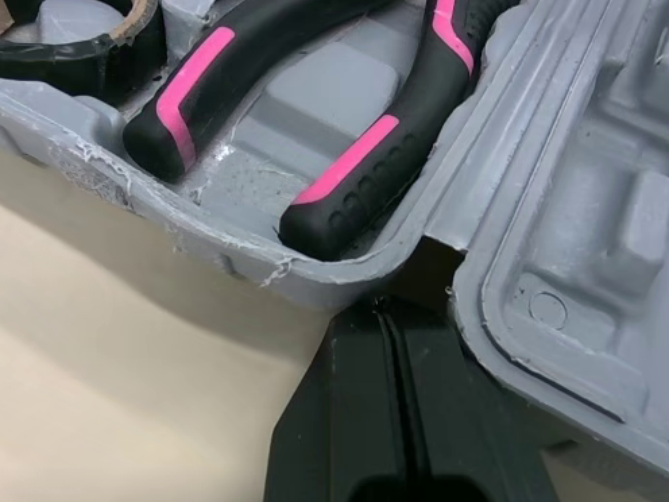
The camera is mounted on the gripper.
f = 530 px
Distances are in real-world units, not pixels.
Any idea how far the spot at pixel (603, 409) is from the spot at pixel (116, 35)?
10.8 centimetres
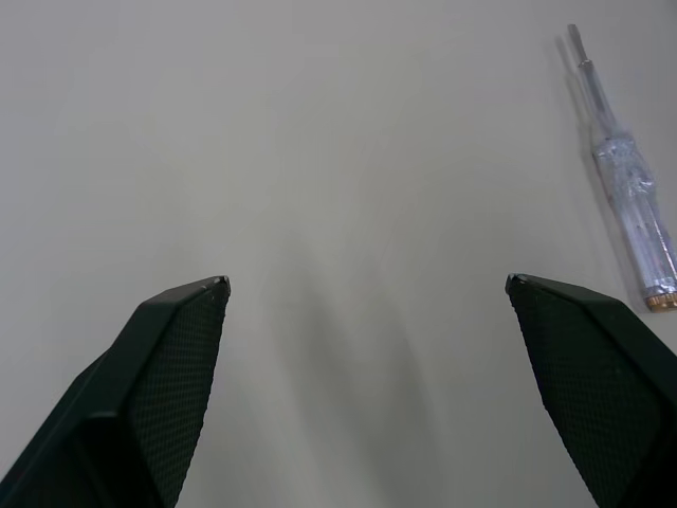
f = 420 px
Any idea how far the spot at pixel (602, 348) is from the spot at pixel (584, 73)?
16.3 centimetres
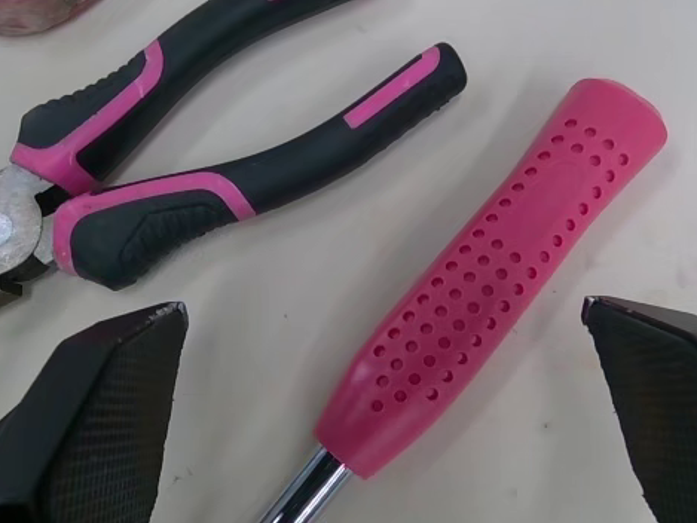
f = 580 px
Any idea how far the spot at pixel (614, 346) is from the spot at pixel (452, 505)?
5.1 centimetres
